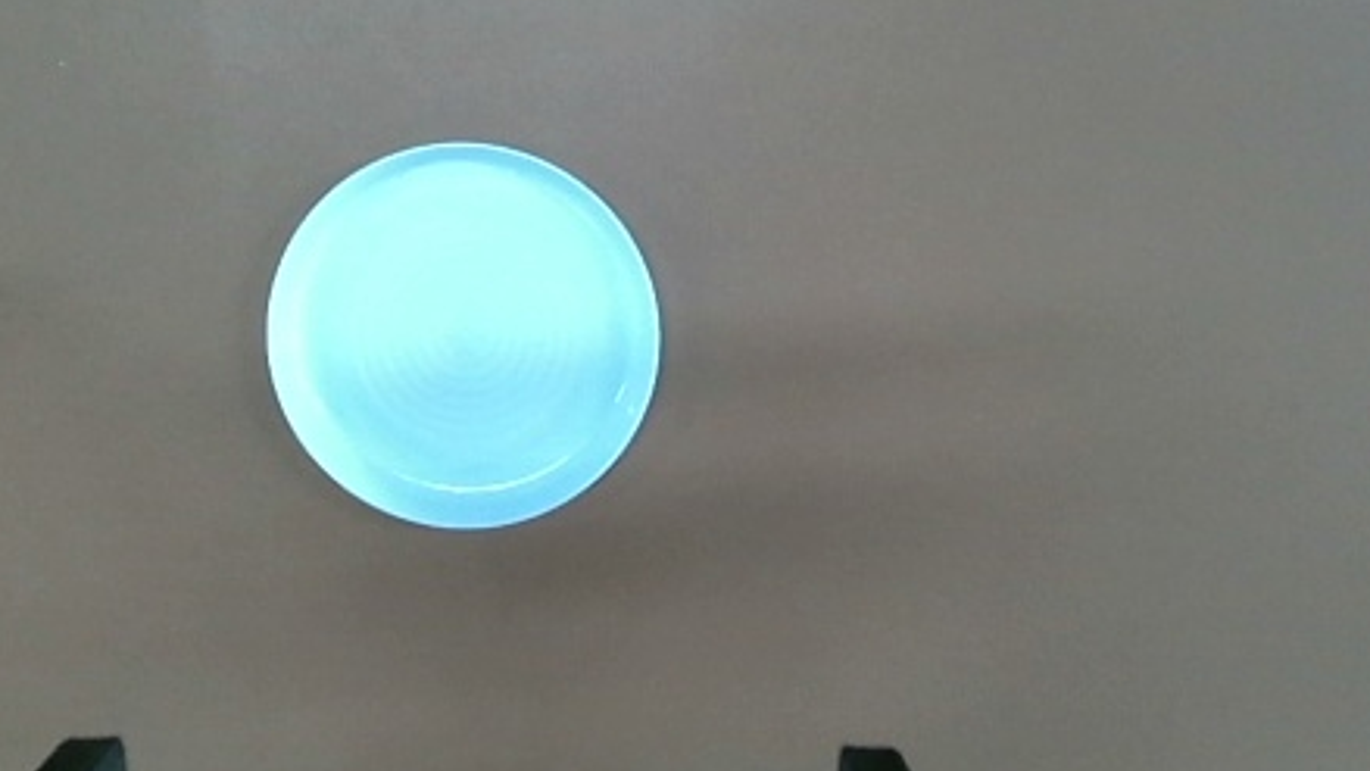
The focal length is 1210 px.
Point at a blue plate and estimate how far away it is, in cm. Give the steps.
Location: (460, 298)
Edges: (269, 337), (660, 337)
Size in the image = 660 - 269 = 391 px
Actual size ≈ 18.4 cm
Distance from the camera = focal length * actual size / size in the image = 1210 * 18.4 / 391 = 56.9 cm
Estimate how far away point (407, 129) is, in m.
0.567
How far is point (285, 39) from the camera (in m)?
0.559
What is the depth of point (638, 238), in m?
0.577
